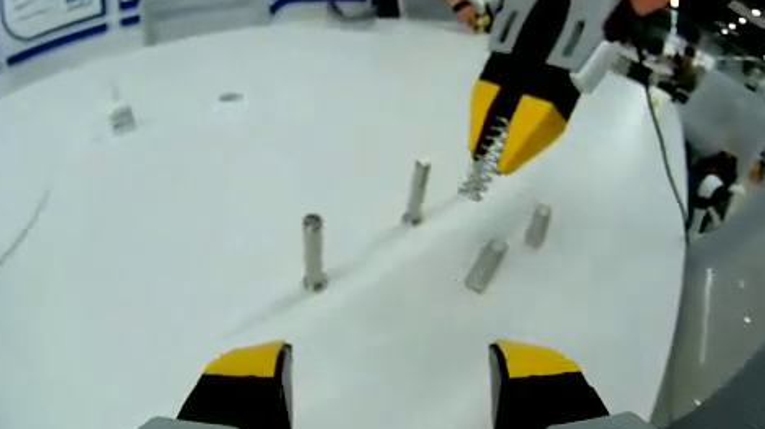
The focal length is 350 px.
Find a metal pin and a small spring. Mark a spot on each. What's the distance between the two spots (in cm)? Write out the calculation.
Metal pin: at (485, 265), depth ~ 24.6 cm
Small spring: at (485, 164), depth ~ 19.3 cm
Offset in the image plane ~ 7.4 cm
Depth offset = 24.6 - 19.3 = 5.3 cm
Straight-line distance = sqrt(offset in the image plane**2 + depth offset**2) = sqrt(7.4**2 + 5.3**2) = 9.1 cm
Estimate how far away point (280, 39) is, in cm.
82.2
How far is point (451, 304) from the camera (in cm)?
22.3
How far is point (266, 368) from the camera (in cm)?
8.6
